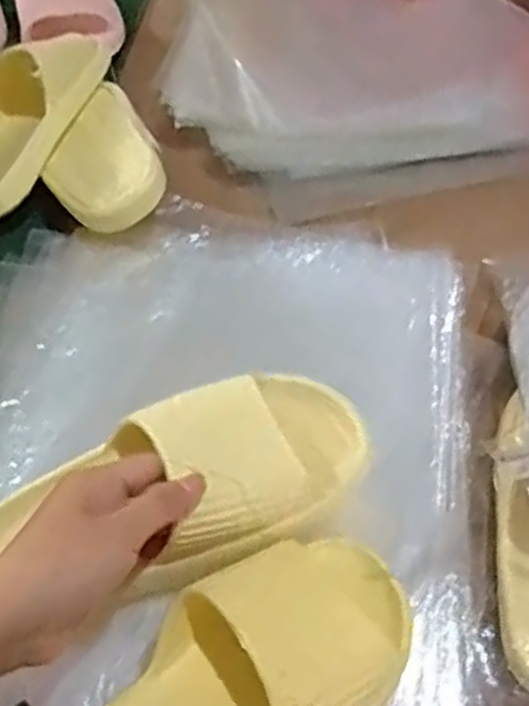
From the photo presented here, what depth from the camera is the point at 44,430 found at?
0.54 m

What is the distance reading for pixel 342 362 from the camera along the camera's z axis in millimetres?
554

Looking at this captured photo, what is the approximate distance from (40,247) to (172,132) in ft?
0.62

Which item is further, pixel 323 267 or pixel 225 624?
pixel 323 267

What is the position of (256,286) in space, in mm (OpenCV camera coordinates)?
(-5, -49, 604)

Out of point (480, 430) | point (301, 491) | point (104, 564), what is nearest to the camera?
point (104, 564)

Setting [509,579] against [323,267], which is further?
[323,267]

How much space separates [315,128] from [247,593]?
45.7 centimetres

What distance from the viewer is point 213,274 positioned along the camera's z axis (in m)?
0.62

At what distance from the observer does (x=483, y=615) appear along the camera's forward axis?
436mm

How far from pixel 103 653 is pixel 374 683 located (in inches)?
6.33

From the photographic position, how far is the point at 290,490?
1.408 feet

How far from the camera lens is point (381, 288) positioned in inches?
22.81

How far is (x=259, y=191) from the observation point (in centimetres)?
70.9

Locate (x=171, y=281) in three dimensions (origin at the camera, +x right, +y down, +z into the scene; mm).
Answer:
(-70, -53, 612)

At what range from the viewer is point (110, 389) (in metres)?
0.56

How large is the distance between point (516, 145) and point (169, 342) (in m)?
0.38

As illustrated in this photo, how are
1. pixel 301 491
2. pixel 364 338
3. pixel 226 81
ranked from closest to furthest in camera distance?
pixel 301 491 → pixel 364 338 → pixel 226 81

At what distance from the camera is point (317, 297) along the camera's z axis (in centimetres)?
58.8

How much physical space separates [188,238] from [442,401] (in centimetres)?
25.1

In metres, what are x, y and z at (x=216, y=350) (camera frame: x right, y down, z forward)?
(-0.034, 0.000, 0.573)

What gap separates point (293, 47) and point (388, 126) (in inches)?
5.69

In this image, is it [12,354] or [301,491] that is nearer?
[301,491]
